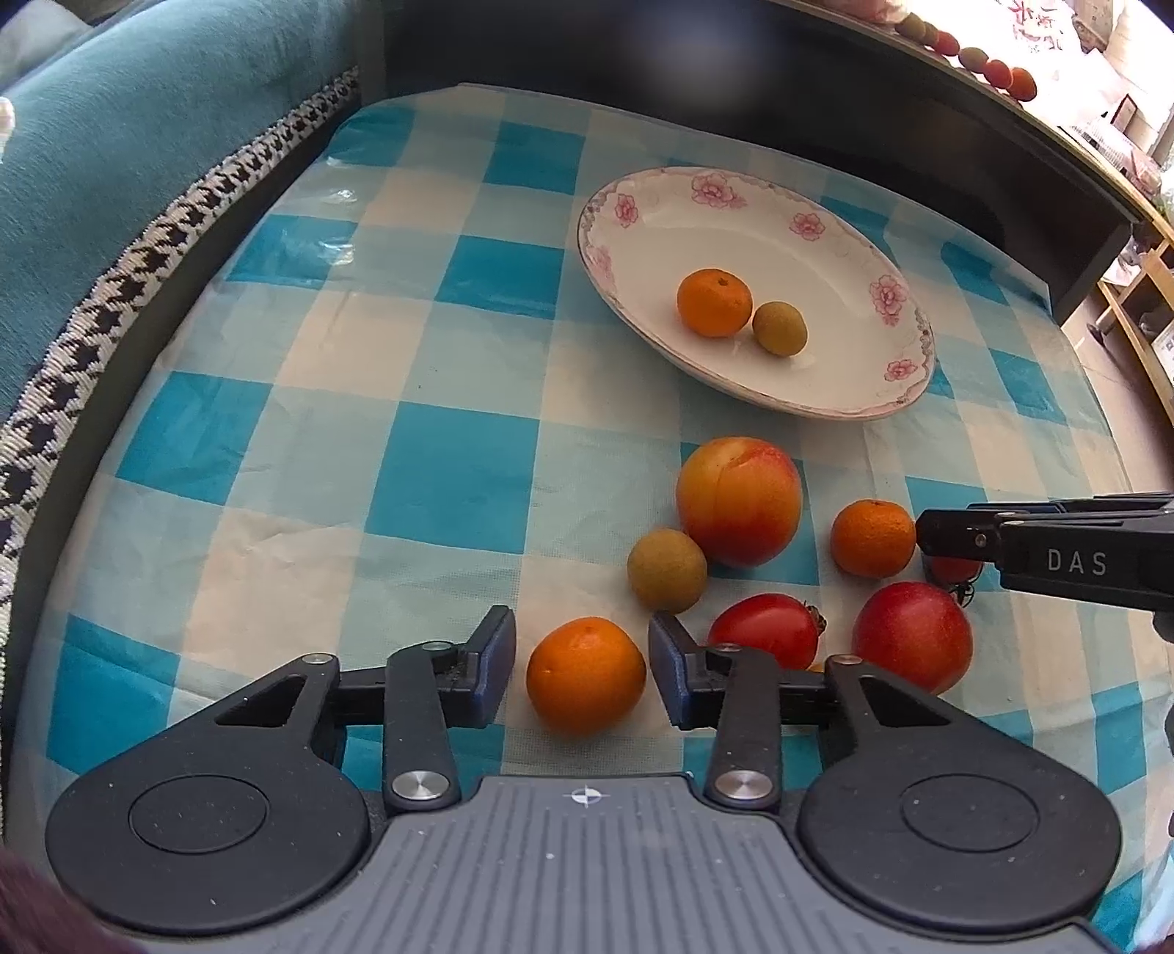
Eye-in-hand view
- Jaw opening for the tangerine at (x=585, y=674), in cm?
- ~3.1 cm.
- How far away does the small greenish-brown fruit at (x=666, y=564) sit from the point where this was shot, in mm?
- ~171 mm.
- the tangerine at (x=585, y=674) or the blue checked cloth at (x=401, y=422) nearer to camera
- The tangerine.
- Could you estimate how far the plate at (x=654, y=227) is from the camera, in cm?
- ~26.9 cm.
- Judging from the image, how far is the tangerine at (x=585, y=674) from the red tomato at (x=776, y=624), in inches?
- ~2.6 in.
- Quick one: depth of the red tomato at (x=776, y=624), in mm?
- ~159 mm.
